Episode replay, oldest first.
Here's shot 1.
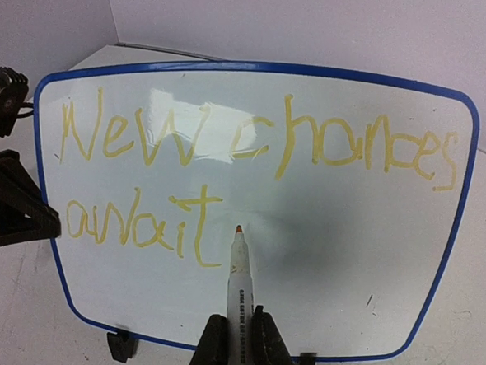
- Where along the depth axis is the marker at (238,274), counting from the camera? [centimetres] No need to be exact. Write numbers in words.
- Eleven centimetres
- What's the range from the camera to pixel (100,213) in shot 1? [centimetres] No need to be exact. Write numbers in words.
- Seventeen centimetres
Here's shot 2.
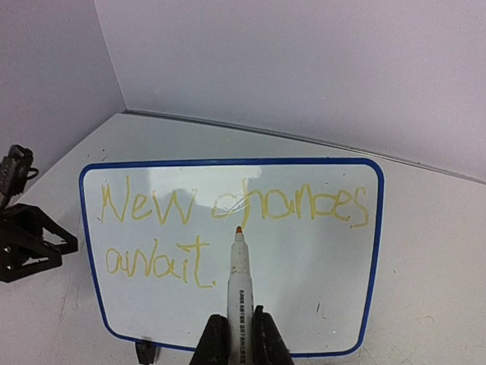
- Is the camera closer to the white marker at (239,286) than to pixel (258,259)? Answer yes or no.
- Yes
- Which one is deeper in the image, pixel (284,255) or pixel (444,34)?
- Pixel (444,34)
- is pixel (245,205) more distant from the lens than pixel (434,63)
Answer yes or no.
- No
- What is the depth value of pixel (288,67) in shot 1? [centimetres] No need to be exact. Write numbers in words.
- Fourteen centimetres
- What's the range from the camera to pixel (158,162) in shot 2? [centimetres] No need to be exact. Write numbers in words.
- Twenty-five centimetres
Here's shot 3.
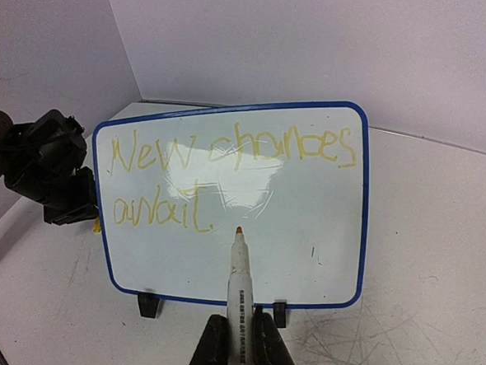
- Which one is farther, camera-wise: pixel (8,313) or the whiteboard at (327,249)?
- Pixel (8,313)
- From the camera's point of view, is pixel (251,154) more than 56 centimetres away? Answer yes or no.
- No
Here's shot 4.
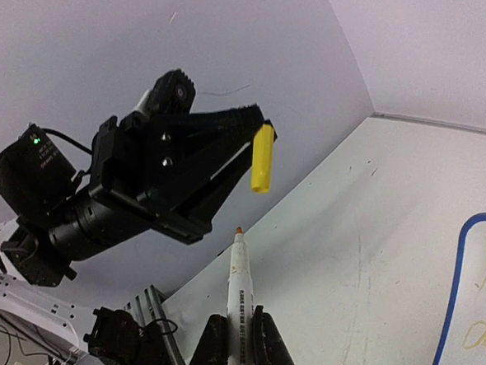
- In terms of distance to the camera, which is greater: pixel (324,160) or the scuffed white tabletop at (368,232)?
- Pixel (324,160)
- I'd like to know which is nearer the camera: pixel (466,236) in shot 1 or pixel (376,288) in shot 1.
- Pixel (376,288) in shot 1
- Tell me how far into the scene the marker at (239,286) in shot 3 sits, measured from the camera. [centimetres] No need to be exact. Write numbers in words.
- Ten centimetres
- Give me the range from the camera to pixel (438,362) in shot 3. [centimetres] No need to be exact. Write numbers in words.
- Twenty-two centimetres
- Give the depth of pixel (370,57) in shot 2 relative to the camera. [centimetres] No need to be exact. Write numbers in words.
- Forty-four centimetres
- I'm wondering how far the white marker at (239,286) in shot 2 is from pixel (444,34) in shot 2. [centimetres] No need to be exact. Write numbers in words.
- Fifty-one centimetres
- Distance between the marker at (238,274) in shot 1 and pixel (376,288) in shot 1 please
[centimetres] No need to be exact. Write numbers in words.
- Eleven centimetres
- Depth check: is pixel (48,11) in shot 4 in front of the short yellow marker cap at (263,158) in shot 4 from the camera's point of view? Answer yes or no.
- No
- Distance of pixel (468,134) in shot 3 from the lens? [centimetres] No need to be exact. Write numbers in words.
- Forty-five centimetres
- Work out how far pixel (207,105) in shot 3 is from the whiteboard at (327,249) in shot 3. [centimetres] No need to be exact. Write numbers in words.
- Sixty-one centimetres
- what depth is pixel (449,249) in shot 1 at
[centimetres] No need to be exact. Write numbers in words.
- Sixteen centimetres
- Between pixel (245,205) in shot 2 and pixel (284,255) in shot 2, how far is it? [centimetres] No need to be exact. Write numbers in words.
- Six centimetres
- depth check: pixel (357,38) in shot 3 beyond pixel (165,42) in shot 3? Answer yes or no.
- No
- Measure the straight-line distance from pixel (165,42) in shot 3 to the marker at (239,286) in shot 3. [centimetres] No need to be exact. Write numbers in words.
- Seventy-six centimetres
